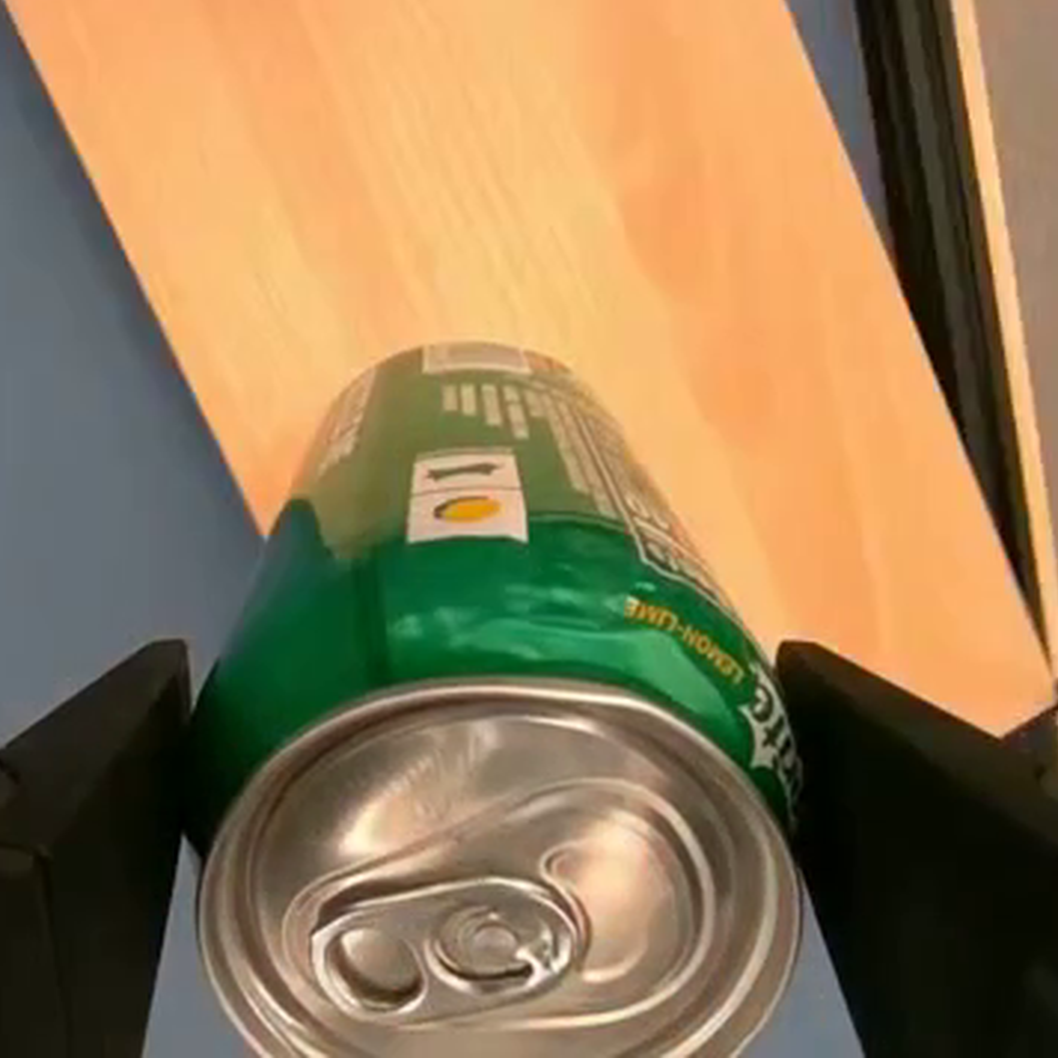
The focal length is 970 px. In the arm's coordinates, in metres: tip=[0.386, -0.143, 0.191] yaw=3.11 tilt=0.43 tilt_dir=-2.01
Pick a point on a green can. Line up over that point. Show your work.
Green can: pixel (491, 747)
Spot straight below the gripper: (492, 692)
Gap right in the image ≈ -0.009 m
Gap up in the image ≈ 0.000 m
Image right, in the arm's axes = (cos(yaw), sin(yaw)) = (cos(3.11), sin(3.11)) = (-1.000, 0.032)
Image up, in the arm's axes = (-sin(yaw), cos(yaw)) = (-0.032, -1.000)
Move = gap right × image right + gap up × image up = -0.009 × (-1.000, 0.032) + 0.000 × (-0.032, -1.000) = (0.009, 0.000) m
Target = tip + move = (0.386, -0.143) + (0.009, 0.000) = (0.395, -0.143) m
Length of the move = √(0.009² + 0.000²) = 0.009 m
Lined up to begin with (within 0.02 m)? 0.009 < 0.02, so yes
